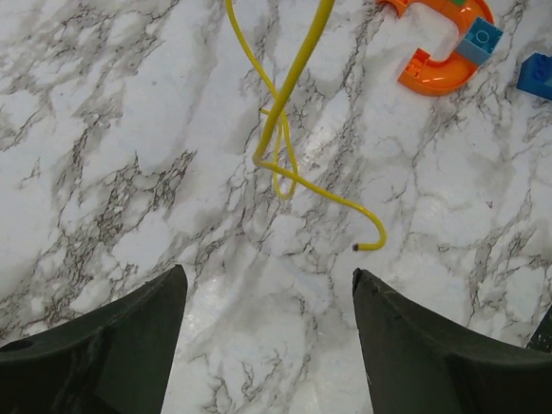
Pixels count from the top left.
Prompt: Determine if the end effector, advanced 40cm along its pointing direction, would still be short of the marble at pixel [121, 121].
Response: no

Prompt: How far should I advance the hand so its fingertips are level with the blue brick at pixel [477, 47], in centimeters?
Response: approx. 28.5cm

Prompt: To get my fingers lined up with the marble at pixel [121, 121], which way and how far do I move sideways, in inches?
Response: 6.0in left

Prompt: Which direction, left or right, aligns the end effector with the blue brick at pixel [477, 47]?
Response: right

